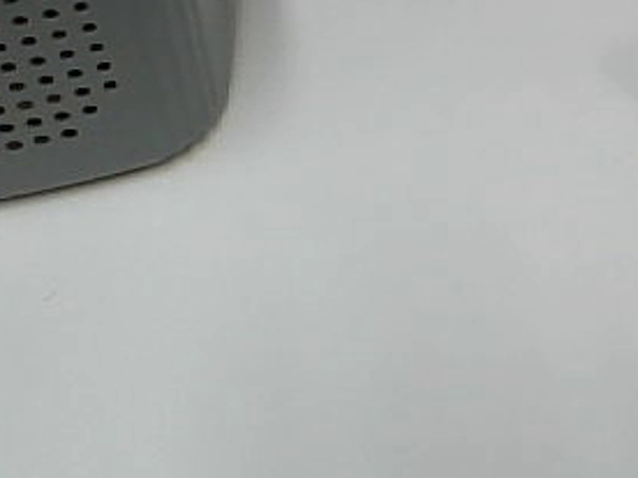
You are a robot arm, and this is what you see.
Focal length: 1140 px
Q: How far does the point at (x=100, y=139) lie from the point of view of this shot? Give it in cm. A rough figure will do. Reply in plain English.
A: From the lens, the point at (x=100, y=139) is about 44 cm away.
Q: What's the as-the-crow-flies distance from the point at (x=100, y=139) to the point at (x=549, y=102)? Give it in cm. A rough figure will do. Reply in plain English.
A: The distance from the point at (x=100, y=139) to the point at (x=549, y=102) is 18 cm.
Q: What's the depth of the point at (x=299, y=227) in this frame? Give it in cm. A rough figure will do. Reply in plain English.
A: The z-distance from the camera to the point at (x=299, y=227) is 45 cm.
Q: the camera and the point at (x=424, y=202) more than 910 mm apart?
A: no
